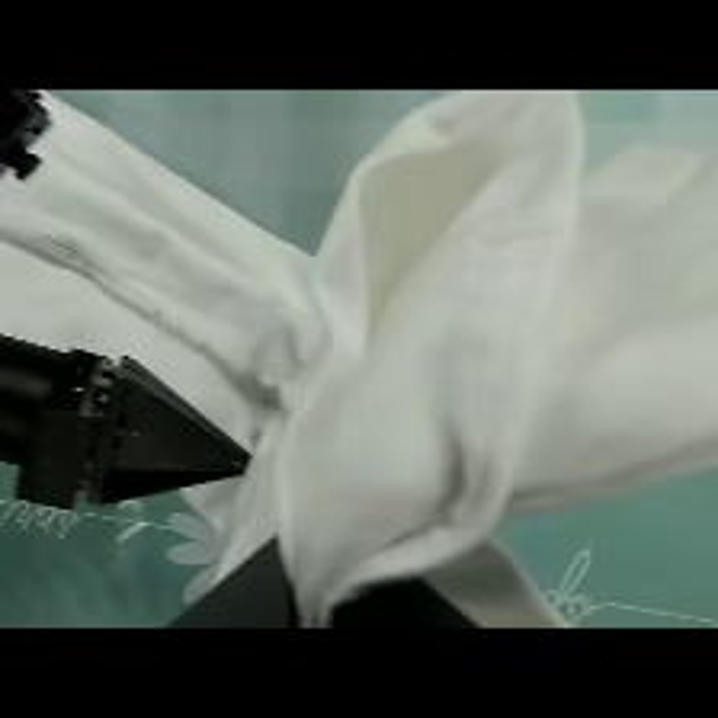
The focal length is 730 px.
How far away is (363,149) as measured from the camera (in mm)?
432

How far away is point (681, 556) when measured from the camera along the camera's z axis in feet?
1.255

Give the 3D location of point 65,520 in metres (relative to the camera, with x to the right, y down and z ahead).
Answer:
(-0.165, 0.082, 0.493)

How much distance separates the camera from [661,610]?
0.386 metres

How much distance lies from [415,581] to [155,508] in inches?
13.63

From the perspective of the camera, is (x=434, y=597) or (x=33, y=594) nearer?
(x=434, y=597)

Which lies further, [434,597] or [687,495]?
[687,495]

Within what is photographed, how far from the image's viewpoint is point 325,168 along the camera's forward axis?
0.439m

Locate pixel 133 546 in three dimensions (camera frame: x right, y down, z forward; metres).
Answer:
(-0.116, 0.096, 0.477)

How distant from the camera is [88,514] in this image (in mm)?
488

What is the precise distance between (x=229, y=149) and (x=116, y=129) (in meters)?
0.082

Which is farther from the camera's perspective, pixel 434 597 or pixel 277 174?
pixel 277 174

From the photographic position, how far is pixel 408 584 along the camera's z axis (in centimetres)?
14.8

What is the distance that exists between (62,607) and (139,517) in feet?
0.279

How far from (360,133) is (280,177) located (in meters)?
0.055

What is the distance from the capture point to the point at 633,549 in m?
0.390

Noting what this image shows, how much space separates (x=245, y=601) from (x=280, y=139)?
14.34 inches

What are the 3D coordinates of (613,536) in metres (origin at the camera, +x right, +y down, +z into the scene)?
(0.161, 0.074, 0.392)

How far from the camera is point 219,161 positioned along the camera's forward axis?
1.512ft

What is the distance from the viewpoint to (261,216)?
45.2 cm

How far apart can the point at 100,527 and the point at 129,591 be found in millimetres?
46
